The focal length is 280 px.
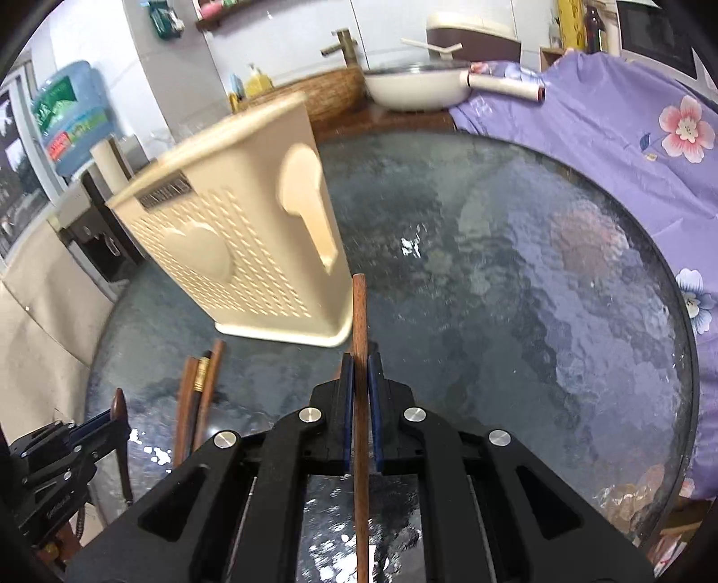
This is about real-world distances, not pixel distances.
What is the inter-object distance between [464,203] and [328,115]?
1.737 feet

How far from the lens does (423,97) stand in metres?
0.51

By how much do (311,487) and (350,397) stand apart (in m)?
0.10

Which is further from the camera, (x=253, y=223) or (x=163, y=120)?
(x=163, y=120)

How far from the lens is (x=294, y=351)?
8.08 inches

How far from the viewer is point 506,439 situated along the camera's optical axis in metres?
0.06

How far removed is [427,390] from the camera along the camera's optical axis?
0.538 ft

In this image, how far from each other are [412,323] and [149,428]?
261 millimetres

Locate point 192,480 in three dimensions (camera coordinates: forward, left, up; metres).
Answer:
(0.050, 0.044, -0.051)

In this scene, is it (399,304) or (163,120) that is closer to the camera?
(399,304)

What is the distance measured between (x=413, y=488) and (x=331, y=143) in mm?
597

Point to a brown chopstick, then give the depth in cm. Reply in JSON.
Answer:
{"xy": [359, 323], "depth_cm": 13.1}

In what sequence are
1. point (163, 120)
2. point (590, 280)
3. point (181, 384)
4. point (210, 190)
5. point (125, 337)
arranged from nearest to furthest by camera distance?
point (210, 190) < point (590, 280) < point (181, 384) < point (125, 337) < point (163, 120)

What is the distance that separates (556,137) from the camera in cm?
38.7

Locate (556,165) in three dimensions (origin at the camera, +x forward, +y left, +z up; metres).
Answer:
(0.306, -0.300, 0.188)

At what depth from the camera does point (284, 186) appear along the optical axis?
116 millimetres

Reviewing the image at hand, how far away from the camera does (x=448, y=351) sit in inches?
7.02

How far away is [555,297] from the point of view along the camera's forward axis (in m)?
0.18
